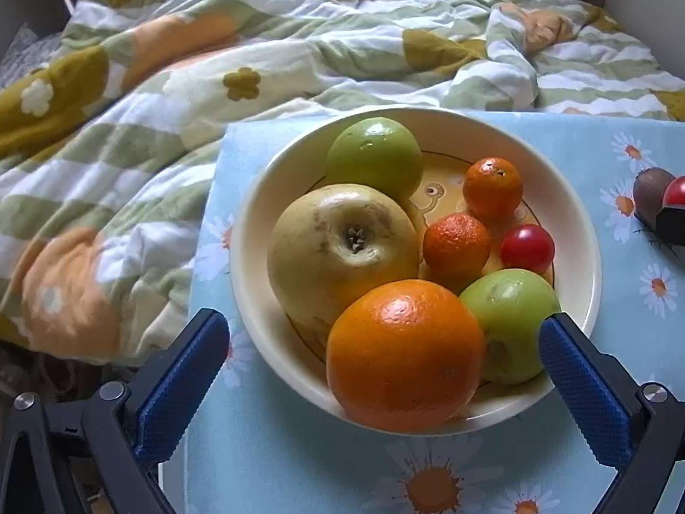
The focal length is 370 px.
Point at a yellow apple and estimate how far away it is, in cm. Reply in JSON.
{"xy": [342, 249], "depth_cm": 14.6}
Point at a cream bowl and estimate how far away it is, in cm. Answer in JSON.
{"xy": [574, 206], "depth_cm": 20.1}
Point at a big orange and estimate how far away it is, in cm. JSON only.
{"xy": [405, 354], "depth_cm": 10.7}
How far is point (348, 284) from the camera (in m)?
0.140
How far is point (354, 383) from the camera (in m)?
0.108
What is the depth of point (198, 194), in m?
0.407
